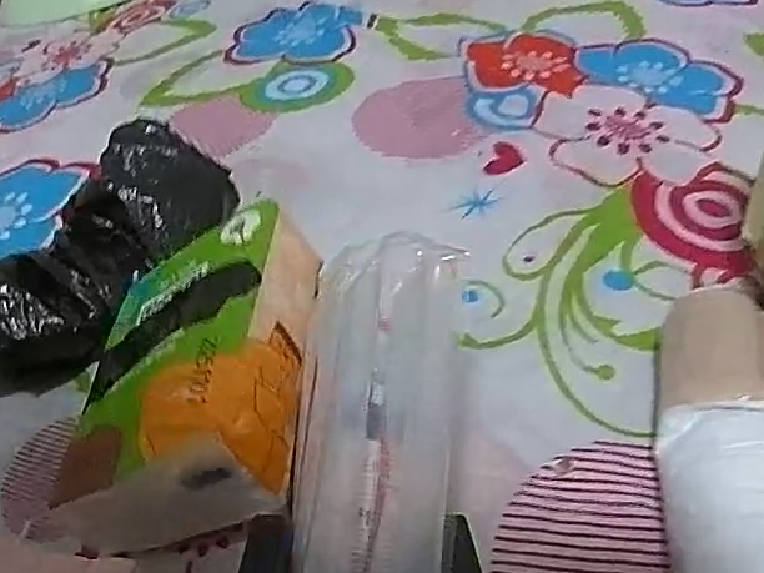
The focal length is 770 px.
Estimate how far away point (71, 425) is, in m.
0.19
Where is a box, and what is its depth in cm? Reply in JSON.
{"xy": [191, 413], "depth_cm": 13.2}
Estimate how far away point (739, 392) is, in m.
0.15
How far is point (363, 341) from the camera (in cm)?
13.2
